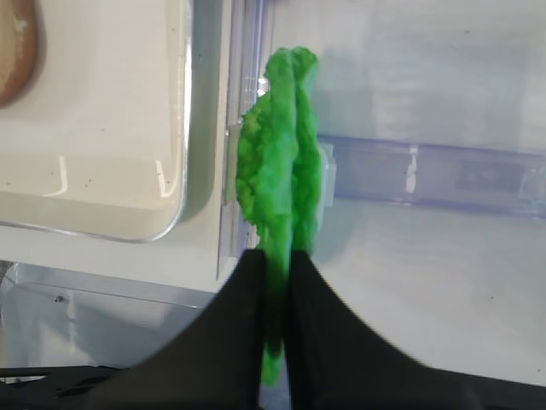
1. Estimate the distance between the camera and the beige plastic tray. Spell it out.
Twenty-four centimetres.
